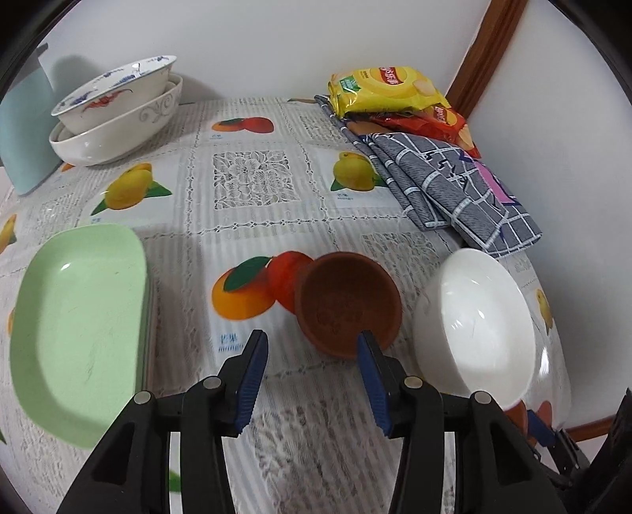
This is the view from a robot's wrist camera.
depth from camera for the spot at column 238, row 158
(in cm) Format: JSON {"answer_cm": 22.8}
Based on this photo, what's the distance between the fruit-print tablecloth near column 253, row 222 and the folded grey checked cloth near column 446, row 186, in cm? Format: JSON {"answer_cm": 18.6}
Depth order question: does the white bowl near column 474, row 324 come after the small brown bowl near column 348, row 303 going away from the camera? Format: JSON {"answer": true}
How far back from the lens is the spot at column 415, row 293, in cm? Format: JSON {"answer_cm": 19.8}
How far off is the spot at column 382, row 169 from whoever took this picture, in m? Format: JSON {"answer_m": 0.258}
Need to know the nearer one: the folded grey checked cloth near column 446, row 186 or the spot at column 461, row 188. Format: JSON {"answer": "folded grey checked cloth near column 446, row 186"}
